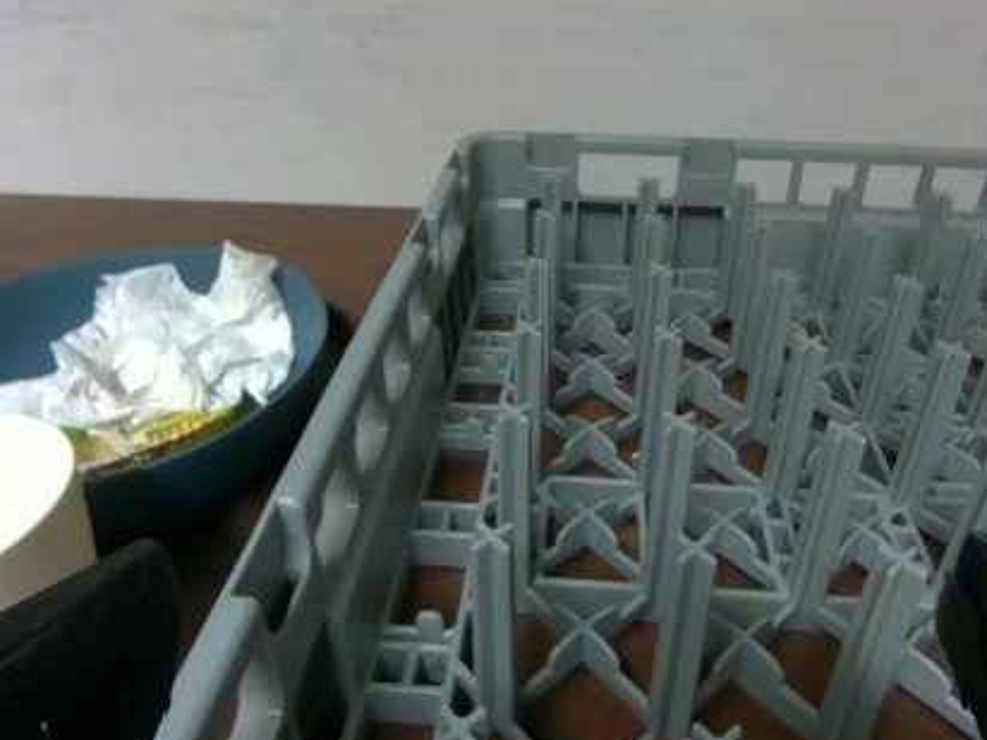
Left of the end effector or right of it, where's the grey rack at <748, 446>?
=> Right.
Along the direction of approach, how far does the grey rack at <748, 446> lie ahead of the tips?
=> 239 millimeters.
